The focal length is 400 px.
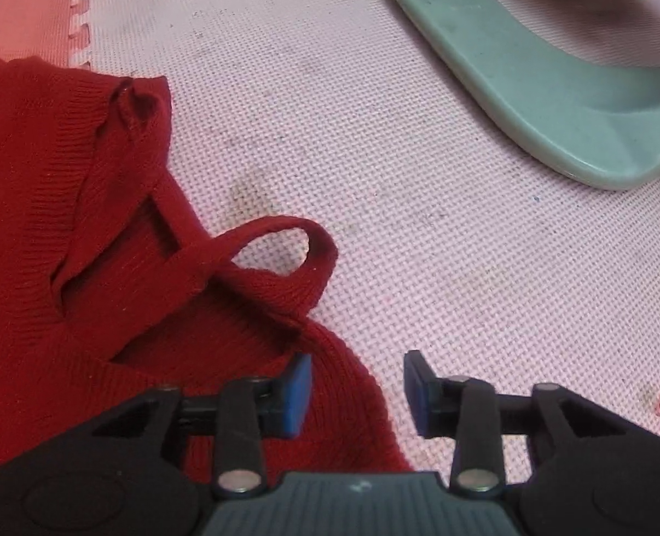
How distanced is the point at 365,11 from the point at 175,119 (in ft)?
0.614

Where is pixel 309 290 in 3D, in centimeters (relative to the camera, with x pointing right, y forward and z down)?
(-0.9, 17.0, 1.0)

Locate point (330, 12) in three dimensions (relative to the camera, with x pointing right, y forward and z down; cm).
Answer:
(-0.3, 29.4, -21.9)

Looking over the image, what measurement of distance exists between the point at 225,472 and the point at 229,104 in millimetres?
253

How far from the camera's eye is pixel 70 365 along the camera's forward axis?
0.597 feet

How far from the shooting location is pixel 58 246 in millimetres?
211

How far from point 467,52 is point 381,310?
0.201m

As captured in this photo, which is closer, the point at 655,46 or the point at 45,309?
the point at 45,309

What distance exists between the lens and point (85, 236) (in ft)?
0.697

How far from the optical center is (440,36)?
0.857 feet

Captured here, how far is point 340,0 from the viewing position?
11.85 inches

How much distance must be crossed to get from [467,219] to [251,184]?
13.0 centimetres

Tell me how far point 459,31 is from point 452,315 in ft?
0.723

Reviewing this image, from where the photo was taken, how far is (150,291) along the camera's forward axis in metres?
0.194

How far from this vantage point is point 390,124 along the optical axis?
0.249 metres

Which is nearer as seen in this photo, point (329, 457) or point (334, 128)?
point (329, 457)

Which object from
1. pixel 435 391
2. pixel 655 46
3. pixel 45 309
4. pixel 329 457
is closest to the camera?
pixel 435 391

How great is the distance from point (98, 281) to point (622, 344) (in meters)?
0.315

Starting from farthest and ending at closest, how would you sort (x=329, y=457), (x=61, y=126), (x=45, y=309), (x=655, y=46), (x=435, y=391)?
(x=655, y=46), (x=61, y=126), (x=45, y=309), (x=329, y=457), (x=435, y=391)

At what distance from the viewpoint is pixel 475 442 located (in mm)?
62

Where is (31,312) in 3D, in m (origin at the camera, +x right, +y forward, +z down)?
(-0.183, 0.194, 0.028)

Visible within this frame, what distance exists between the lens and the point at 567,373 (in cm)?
19.2

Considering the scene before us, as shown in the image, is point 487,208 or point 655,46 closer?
point 487,208
